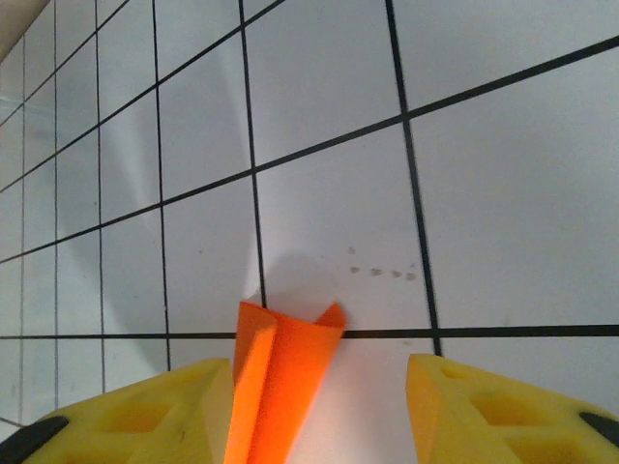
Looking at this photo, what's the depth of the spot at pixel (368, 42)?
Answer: around 0.19 meters
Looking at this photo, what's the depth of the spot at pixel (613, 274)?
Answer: around 0.13 meters
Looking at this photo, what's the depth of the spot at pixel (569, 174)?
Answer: around 0.14 meters
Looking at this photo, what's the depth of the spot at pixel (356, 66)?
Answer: around 0.20 meters
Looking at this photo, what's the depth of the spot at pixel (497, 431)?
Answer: around 0.06 meters
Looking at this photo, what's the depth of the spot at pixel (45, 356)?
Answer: around 0.41 meters
